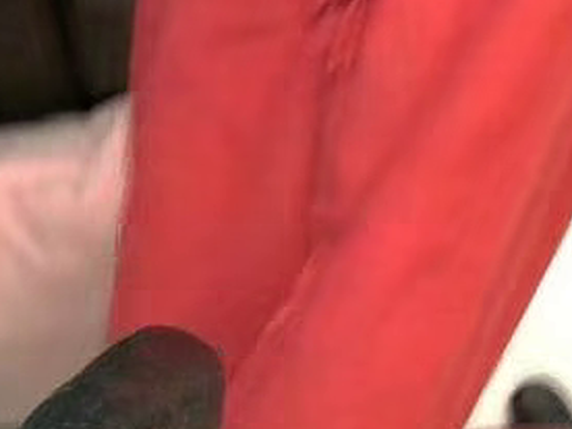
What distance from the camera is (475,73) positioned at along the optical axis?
0.426 feet

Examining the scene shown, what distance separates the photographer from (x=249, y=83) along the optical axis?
0.493 ft

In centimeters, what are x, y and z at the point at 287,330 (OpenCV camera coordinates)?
(0.0, 2.0, 14.3)

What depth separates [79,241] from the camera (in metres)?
0.559

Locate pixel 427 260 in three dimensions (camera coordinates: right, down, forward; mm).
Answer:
(23, 8, 136)

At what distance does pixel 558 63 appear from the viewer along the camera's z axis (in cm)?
13.2

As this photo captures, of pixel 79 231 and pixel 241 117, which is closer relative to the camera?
pixel 241 117

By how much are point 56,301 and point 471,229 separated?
465 millimetres

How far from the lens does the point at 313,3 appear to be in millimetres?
143

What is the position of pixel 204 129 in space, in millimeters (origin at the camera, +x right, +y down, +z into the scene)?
(-14, -15, 156)

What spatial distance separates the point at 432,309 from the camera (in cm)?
13.9

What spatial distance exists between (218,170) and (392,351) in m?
0.045

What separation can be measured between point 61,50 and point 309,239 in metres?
0.459

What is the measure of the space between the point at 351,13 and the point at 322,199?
30 millimetres

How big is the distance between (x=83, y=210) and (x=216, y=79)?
422mm

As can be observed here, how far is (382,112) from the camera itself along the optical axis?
13.5 cm

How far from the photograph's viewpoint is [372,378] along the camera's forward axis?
0.139m

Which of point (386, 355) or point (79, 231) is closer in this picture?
point (386, 355)

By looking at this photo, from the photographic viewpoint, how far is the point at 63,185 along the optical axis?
559 millimetres
